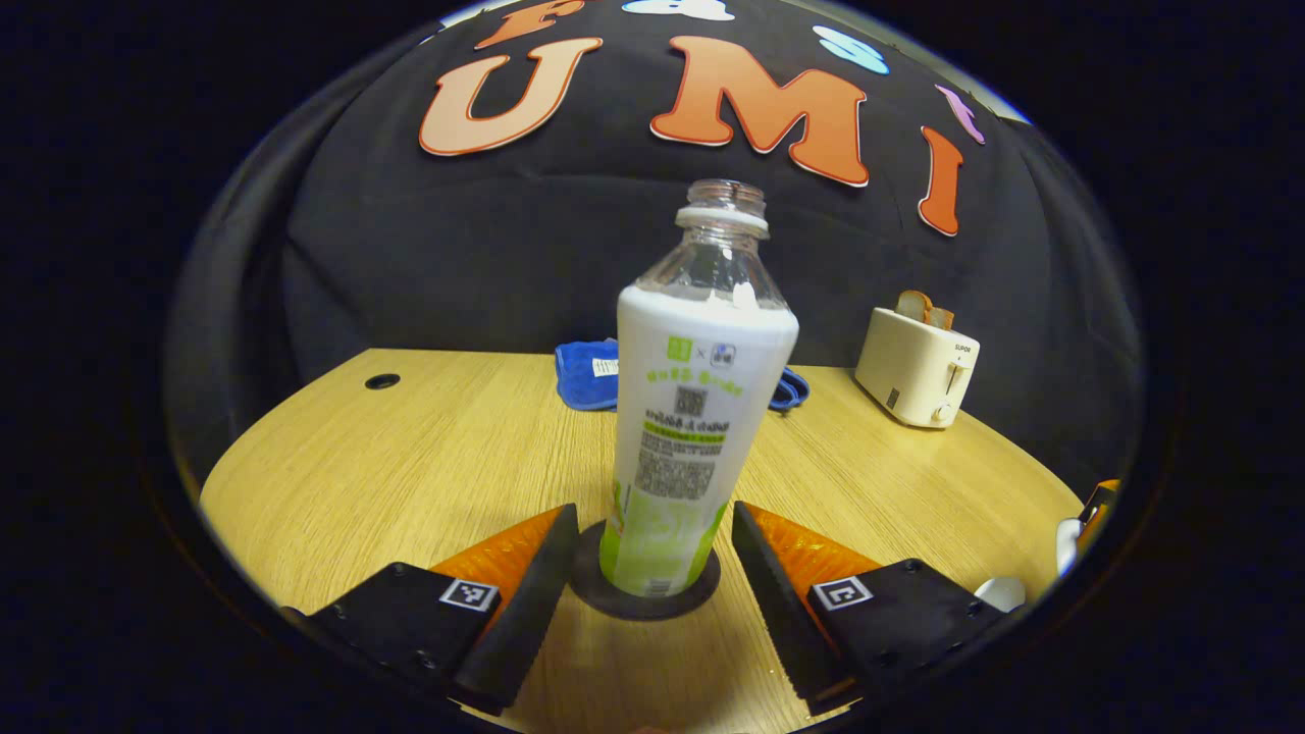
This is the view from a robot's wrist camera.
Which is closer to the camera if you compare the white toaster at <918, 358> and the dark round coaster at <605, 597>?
dark round coaster
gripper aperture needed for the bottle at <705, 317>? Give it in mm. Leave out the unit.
47
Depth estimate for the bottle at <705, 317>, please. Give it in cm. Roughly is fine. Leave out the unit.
8
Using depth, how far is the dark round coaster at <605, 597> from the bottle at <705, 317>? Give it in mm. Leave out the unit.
163
